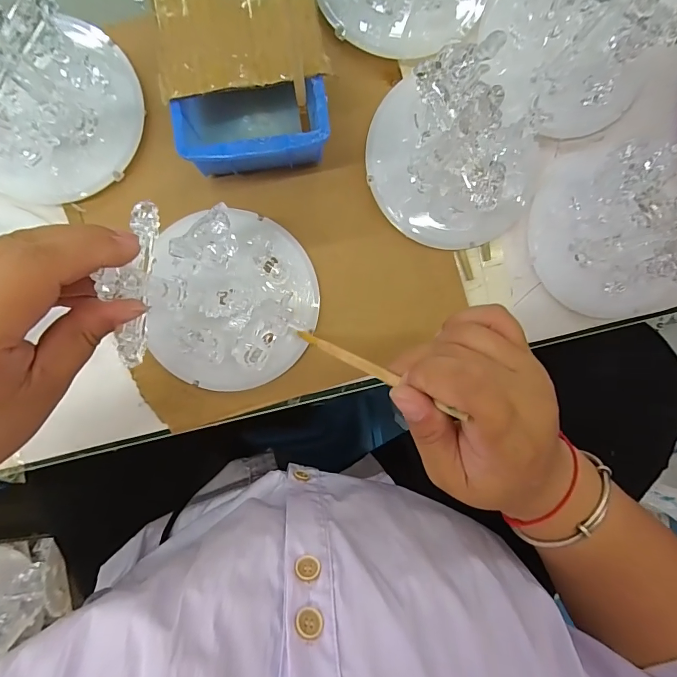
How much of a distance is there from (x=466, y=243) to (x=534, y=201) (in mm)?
63

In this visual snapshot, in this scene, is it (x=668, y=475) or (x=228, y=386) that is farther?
(x=668, y=475)

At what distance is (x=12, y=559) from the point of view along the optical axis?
687 millimetres

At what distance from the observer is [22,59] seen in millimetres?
215

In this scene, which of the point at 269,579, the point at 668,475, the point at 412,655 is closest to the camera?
the point at 412,655

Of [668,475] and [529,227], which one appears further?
[668,475]

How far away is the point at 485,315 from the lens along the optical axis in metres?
0.201

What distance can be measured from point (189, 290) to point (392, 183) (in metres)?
0.167

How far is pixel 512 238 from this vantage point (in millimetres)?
315

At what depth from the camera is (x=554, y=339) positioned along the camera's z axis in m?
0.327

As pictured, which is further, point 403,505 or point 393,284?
point 393,284

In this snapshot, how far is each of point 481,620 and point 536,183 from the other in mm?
294

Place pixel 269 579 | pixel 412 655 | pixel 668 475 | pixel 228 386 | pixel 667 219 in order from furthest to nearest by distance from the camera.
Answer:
pixel 668 475, pixel 228 386, pixel 667 219, pixel 269 579, pixel 412 655

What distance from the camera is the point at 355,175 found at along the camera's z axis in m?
0.302

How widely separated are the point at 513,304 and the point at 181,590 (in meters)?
0.289

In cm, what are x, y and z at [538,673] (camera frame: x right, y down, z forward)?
(8.7, 14.7, 17.6)

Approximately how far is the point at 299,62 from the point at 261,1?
4.2cm

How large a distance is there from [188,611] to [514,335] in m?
0.198

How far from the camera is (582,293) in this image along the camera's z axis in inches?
12.42

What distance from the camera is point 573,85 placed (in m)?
0.298

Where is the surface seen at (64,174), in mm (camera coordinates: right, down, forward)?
(-207, -124, 304)

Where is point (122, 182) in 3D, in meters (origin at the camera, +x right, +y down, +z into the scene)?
(-0.158, -0.114, 0.295)

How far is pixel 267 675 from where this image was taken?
0.569 ft
